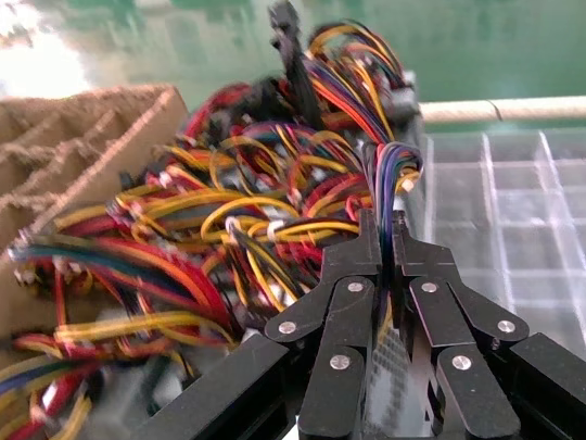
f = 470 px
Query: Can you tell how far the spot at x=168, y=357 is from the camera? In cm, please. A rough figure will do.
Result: 30 cm
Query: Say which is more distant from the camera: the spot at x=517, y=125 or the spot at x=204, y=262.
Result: The spot at x=517, y=125
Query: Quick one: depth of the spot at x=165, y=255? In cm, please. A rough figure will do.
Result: 27 cm
